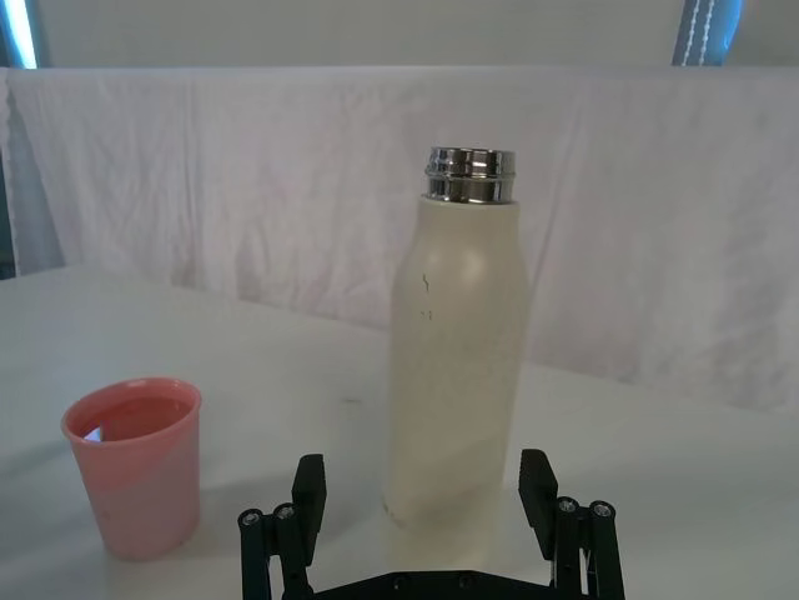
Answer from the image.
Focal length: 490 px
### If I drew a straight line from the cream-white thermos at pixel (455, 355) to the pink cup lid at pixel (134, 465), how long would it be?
roughly 17.0 centimeters

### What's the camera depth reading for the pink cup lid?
roughly 24.4 centimeters

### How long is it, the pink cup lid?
roughly 9.9 centimeters

